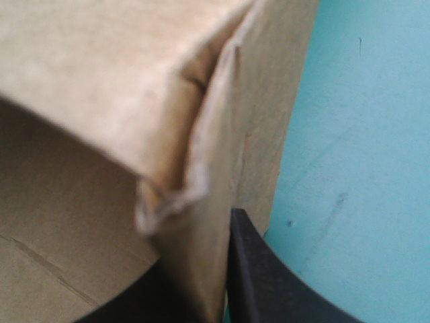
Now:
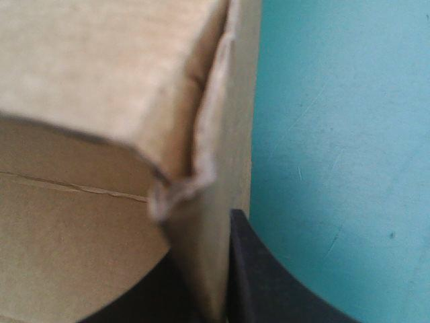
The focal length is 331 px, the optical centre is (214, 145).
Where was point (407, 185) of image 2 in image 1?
[321, 169]
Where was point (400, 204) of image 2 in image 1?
[311, 186]
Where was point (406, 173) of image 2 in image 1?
[321, 158]
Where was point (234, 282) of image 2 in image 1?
on the gripper
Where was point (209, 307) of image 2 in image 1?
on the gripper
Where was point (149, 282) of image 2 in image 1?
on the gripper
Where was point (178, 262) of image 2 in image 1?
on the gripper
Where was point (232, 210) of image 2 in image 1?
on the gripper
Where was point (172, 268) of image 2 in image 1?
on the gripper
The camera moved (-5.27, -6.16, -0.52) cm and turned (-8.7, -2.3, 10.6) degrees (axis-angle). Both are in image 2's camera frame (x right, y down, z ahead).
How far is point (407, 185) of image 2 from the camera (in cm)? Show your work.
Match in image 1: (321, 169)
Lens distortion: small
With the camera's turn undone = (321, 169) rotated by (8.7, 2.3, -10.6) degrees = (334, 97)
Shift in y = 97 − 185 = -88 px
Pixels from centre = 97 − 145 = -48 px
Depth = (focal length × move down − pixels from centre × move ahead) / shift = (331 × (-6.16) − (-48) × (-0.52)) / (-88) = (-2038.96 − 24.96) / (-88) = -2063.92 / (-88) = 23.5 cm
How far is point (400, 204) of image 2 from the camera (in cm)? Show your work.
Match in image 1: (311, 186)
Lens distortion: small
With the camera's turn undone = (311, 186) rotated by (8.7, 2.3, -10.6) degrees = (327, 116)
Shift in y = 116 − 204 = -88 px
Pixels from centre = 116 − 145 = -29 px
Depth = (focal length × move down − pixels from centre × move ahead) / shift = (331 × (-6.16) − (-29) × (-0.52)) / (-88) = (-2038.96 − 15.08) / (-88) = -2054.04 / (-88) = 23.3 cm
